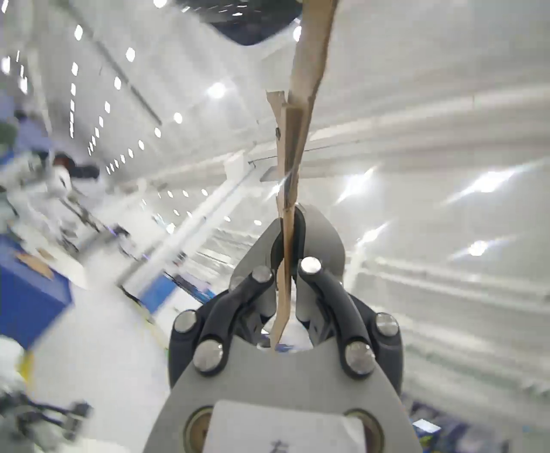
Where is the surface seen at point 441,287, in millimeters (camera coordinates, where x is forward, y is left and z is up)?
(4123, -3246, -1456)

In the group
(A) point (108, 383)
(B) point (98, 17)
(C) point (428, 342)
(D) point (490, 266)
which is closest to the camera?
(A) point (108, 383)

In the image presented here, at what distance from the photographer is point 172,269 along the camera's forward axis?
466.6cm

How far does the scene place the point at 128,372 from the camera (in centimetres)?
231.0

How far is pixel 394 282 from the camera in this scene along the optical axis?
4.69m

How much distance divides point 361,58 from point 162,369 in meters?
5.60

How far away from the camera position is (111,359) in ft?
7.57

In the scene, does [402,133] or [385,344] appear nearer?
[385,344]

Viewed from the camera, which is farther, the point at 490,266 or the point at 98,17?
the point at 490,266

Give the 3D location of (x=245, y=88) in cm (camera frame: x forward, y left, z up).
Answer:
(345.4, 62.5, 220.6)

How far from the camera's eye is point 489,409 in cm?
310.8

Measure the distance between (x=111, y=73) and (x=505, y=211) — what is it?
7322 mm

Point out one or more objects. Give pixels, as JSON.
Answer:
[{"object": "cardboard", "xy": [296, 129]}]

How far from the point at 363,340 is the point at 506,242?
15.994 ft

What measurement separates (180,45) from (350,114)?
3.04 metres

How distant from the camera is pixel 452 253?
3.83 metres

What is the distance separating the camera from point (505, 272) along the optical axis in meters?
3.48

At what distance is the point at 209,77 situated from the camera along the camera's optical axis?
3400 mm
